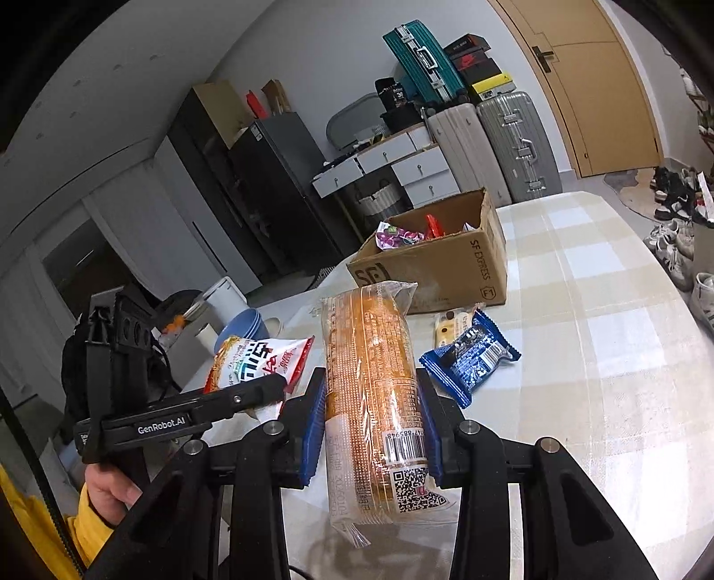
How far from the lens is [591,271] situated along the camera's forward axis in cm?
28.0

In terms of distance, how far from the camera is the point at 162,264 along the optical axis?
283.7 centimetres

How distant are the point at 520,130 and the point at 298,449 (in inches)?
74.06

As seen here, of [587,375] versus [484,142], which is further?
[484,142]

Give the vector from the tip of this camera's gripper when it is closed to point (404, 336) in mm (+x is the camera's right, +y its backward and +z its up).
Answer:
(15, -1, 24)

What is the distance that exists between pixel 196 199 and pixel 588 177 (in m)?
4.182

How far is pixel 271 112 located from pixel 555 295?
116.00 inches

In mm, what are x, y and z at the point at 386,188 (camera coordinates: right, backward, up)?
(129, -1966, 935)

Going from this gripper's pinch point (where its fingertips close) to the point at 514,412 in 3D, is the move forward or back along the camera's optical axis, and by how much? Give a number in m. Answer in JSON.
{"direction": "forward", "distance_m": 0.088}

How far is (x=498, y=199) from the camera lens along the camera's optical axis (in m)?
1.628

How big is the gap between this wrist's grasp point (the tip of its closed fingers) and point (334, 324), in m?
0.036

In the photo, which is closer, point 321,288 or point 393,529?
point 393,529

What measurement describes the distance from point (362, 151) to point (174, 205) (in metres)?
2.955

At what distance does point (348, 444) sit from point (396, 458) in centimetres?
1.9

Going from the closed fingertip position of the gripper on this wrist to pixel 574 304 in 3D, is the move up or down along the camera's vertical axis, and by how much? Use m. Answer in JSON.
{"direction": "up", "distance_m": 0.043}

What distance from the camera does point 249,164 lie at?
2.156m

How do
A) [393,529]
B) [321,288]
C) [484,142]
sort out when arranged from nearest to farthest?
[393,529] → [321,288] → [484,142]

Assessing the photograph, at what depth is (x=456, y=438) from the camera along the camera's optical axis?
7.5 cm

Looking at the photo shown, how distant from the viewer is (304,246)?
259.1cm

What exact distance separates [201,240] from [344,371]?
3.915 metres

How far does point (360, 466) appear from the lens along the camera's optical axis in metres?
0.089

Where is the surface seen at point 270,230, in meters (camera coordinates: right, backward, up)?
(-1.050, -2.676, 0.829)

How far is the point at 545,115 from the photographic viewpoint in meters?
1.393

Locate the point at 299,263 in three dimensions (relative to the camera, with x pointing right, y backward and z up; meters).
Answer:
(-0.739, -2.802, 0.481)

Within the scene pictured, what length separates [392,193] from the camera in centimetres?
200.6

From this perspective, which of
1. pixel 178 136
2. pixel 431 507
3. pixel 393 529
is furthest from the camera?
pixel 178 136

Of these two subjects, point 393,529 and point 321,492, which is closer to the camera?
point 393,529
